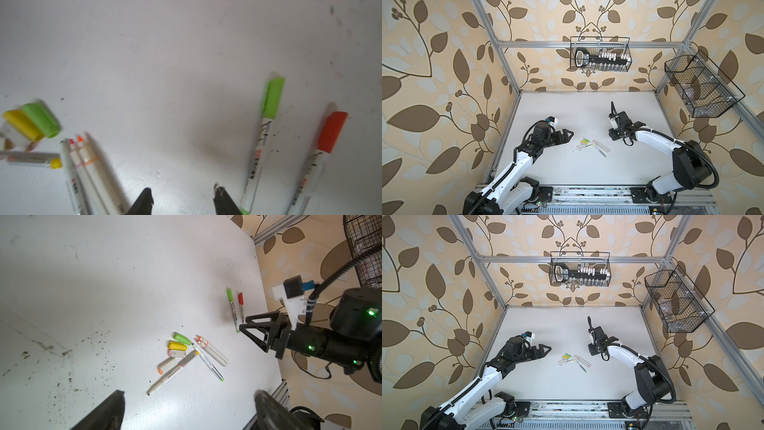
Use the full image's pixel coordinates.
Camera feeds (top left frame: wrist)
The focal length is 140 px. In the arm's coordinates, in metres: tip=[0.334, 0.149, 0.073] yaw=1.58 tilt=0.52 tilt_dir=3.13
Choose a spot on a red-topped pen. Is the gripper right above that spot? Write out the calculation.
Red-topped pen: pixel (314, 167)
Spot straight below the gripper: (181, 166)
Gap right in the image ≈ 0.136 m
Gap up in the image ≈ 0.003 m
Image right, in the arm's axes = (cos(yaw), sin(yaw)) = (cos(1.58), sin(1.58)) = (-0.009, 1.000)
Image up, in the arm's axes = (-sin(yaw), cos(yaw)) = (-1.000, -0.009)
Move = gap right × image right + gap up × image up = 0.136 × (-0.009, 1.000) + 0.003 × (-1.000, -0.009) = (-0.004, 0.136) m
New position = tip + move = (0.334, 0.149) + (-0.004, 0.136) = (0.330, 0.285) m
Distance to move = √((-0.004)² + 0.136²) = 0.136 m
Lined up (within 0.02 m)? 0.136 ≥ 0.02, so no
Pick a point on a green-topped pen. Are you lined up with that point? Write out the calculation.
Green-topped pen: pixel (259, 149)
Spot straight below the gripper: (181, 166)
Gap right in the image ≈ 0.081 m
Gap up in the image ≈ 0.019 m
Image right, in the arm's axes = (cos(yaw), sin(yaw)) = (cos(1.58), sin(1.58)) = (-0.009, 1.000)
Image up, in the arm's axes = (-sin(yaw), cos(yaw)) = (-1.000, -0.009)
Move = gap right × image right + gap up × image up = 0.081 × (-0.009, 1.000) + 0.019 × (-1.000, -0.009) = (-0.020, 0.081) m
New position = tip + move = (0.334, 0.149) + (-0.020, 0.081) = (0.314, 0.230) m
Distance to move = √((-0.020)² + 0.081²) = 0.083 m
Lined up (within 0.02 m)? 0.083 ≥ 0.02, so no
